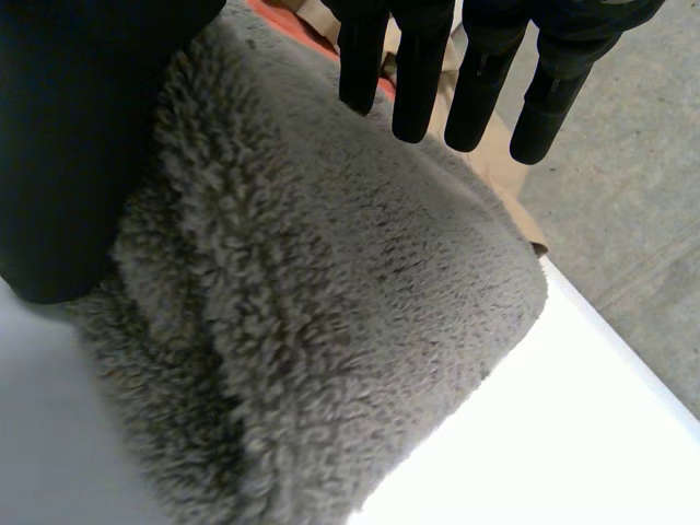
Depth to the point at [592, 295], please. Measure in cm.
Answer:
62.9
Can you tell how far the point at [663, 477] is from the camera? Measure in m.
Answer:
0.268
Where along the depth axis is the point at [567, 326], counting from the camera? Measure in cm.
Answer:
38.1
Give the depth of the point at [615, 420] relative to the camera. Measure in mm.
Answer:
283
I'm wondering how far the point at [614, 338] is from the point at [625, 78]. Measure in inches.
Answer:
15.5
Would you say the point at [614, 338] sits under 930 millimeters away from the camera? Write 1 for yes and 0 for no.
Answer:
1
